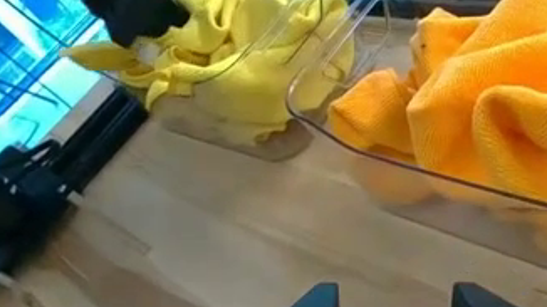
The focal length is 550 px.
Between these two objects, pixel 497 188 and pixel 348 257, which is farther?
pixel 348 257

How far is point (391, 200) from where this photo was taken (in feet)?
1.246

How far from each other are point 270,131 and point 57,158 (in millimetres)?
305

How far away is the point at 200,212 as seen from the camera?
503mm

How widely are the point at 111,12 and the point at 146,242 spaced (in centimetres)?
20.0

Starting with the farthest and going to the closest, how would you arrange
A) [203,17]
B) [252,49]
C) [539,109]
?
[203,17], [252,49], [539,109]

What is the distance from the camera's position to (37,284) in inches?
22.31

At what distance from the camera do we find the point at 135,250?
0.517 metres

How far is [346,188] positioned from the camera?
16.66 inches

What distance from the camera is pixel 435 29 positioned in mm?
333

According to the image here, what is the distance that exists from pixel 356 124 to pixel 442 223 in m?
0.088

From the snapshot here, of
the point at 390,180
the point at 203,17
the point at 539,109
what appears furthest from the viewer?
the point at 203,17

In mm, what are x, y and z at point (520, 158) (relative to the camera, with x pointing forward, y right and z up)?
(247, 118, -2)

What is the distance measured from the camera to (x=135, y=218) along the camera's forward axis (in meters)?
0.552

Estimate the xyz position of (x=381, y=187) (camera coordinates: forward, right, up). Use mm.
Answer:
(372, 76, -23)

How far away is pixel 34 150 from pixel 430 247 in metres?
0.511

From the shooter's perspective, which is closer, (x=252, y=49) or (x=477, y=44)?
(x=477, y=44)

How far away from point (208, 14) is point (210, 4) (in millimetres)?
10

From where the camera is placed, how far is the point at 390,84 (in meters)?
0.357

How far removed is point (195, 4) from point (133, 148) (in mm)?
230

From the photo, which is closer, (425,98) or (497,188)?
(497,188)

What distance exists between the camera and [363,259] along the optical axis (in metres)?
0.370

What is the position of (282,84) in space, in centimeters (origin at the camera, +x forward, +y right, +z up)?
(44.4, 0.9, 5.3)
